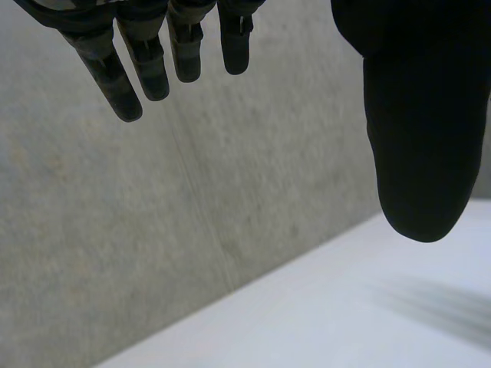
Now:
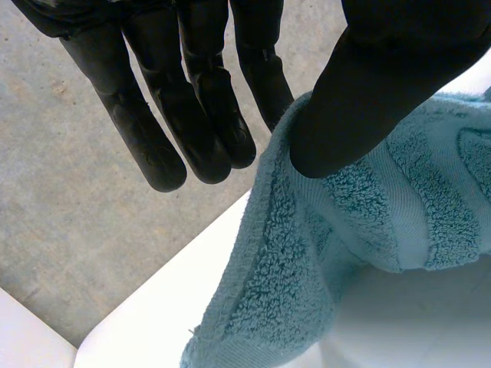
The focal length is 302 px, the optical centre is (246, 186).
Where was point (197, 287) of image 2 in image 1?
out of view
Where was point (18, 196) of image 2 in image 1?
out of view
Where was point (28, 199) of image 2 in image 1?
out of view
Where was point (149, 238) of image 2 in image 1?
[86, 334]
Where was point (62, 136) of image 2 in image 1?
[38, 207]
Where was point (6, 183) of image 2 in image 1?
out of view
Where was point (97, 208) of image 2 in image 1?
[43, 289]
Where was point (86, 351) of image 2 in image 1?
out of view
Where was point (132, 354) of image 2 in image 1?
out of view
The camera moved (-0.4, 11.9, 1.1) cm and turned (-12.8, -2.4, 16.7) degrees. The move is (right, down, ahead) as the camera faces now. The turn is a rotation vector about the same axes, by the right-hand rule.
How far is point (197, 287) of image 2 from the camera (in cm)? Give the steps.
Same point in image 1: out of view, so can't triangulate
Depth ≈ 51.9 cm
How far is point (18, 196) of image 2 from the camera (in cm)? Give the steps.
Same point in image 1: out of view, so can't triangulate
Depth ≈ 56.2 cm
